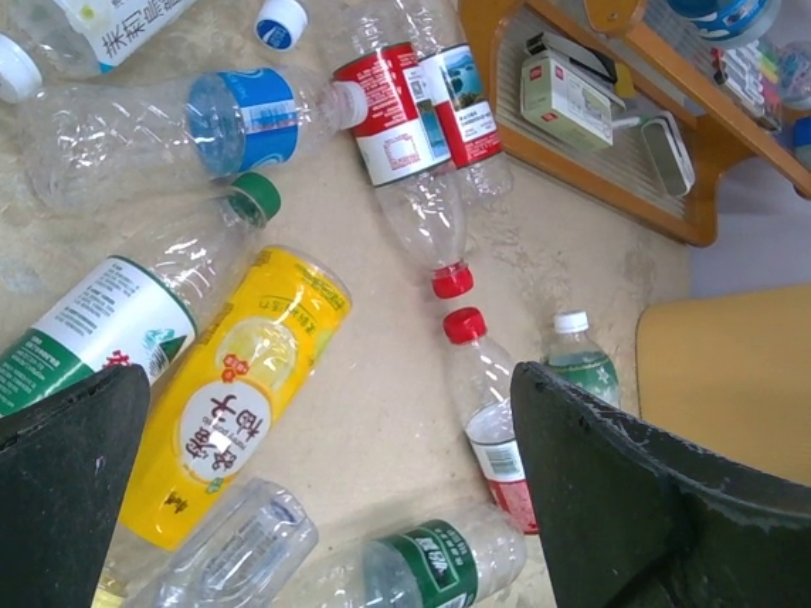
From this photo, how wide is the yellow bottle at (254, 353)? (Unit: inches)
2.3 inches.
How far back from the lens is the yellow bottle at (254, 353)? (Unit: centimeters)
33.5 centimeters.
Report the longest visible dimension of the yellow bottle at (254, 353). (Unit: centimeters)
17.0 centimeters.
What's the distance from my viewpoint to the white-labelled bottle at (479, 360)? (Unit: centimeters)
48.9 centimeters.
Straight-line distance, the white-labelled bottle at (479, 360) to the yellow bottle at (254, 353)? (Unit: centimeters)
22.0 centimeters.
